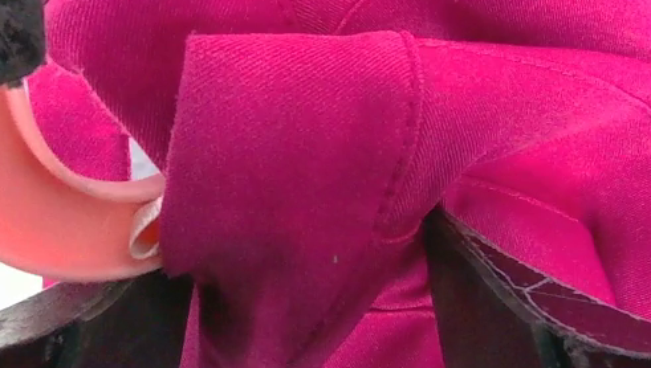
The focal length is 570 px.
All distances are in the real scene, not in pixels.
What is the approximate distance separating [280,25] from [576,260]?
4.43 inches

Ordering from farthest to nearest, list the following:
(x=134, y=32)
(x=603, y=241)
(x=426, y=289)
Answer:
(x=603, y=241)
(x=426, y=289)
(x=134, y=32)

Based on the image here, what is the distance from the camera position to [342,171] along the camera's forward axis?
0.115 metres

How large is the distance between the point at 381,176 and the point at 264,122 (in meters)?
0.027

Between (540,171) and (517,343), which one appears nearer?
(517,343)

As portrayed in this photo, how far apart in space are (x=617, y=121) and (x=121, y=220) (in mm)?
139

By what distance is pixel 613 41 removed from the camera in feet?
0.611

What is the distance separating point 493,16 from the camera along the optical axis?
17.9 centimetres

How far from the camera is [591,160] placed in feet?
0.564

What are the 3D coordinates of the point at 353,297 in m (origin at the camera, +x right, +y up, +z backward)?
(0.006, -0.024, -0.125)

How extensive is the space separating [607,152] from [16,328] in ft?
0.525

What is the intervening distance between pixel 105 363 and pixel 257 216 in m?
0.038

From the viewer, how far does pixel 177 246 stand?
108mm

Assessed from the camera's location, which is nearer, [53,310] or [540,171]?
[53,310]

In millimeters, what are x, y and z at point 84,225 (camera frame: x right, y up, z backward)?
(-40, -7, -95)

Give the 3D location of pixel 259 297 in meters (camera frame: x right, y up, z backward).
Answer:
(-0.014, -0.024, -0.121)

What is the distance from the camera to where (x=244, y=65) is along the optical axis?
0.104 meters

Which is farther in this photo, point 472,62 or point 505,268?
point 472,62

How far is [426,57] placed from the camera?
0.120 meters

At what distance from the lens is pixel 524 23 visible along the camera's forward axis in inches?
7.11

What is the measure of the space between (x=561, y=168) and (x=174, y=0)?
12.0 centimetres

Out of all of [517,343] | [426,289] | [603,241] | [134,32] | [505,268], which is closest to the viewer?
[517,343]

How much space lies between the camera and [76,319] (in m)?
0.080
